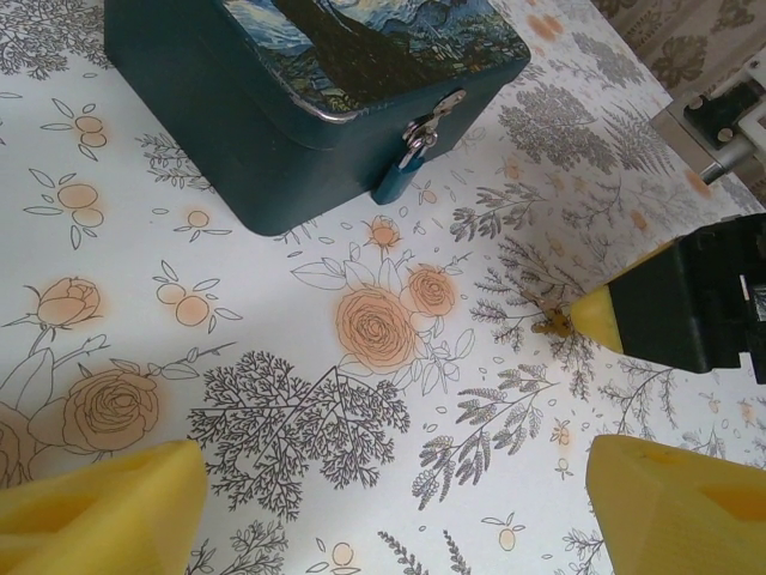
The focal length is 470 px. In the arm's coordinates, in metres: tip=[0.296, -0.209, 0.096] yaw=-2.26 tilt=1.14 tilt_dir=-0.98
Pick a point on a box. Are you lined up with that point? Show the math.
Box: pixel (291, 98)
Where the gripper would land, going straight down: (256, 516)
Gap right in the picture ≈ -0.030 m, ignoring height (the point only appears right of the landing spot because of the viewpoint)
Gap up in the picture ≈ 0.110 m
Picture right, in the arm's axes = (cos(yaw), sin(yaw)) = (cos(-2.26), sin(-2.26)) = (-0.636, -0.772)
Picture up, in the arm's axes = (-sin(yaw), cos(yaw)) = (0.772, -0.636)
Move = gap right · picture right + gap up · picture up = -0.030 · (-0.636, -0.772) + 0.110 · (0.772, -0.636) = (0.104, -0.047) m
Target = tip + move = (0.296, -0.209) + (0.104, -0.047) = (0.400, -0.256) m
Distance to move = √(0.104² + (-0.047)²) = 0.114 m
Lined up (within 0.02 m)? 0.114 ≥ 0.02, so no
